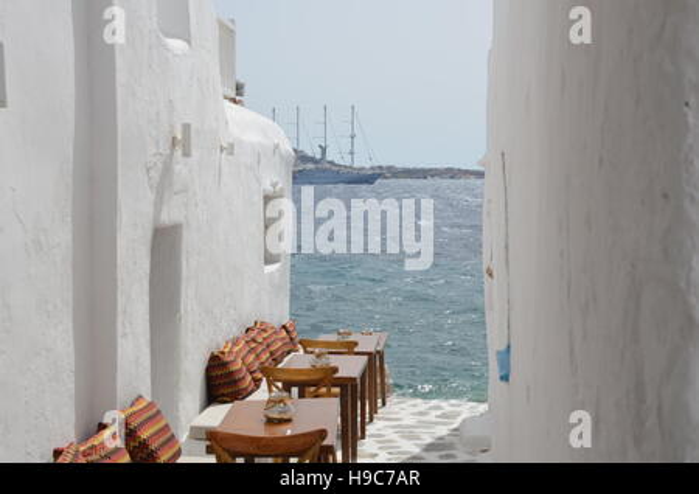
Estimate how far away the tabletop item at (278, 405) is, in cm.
583.6
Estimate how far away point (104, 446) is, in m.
5.246
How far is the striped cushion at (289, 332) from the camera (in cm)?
1224.2
